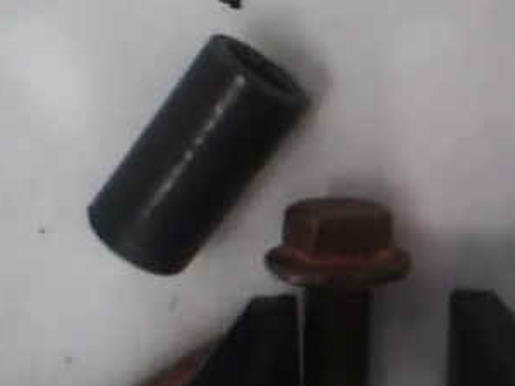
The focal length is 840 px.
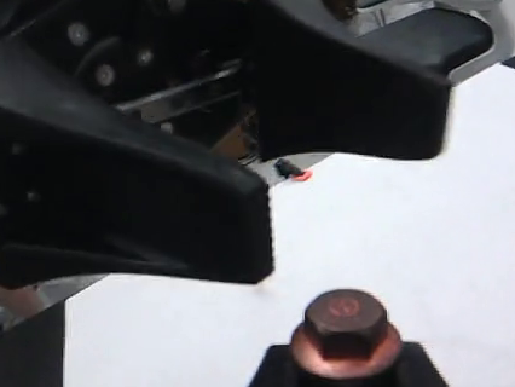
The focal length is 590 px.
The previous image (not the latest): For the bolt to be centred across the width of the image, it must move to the left.
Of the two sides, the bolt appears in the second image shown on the right.
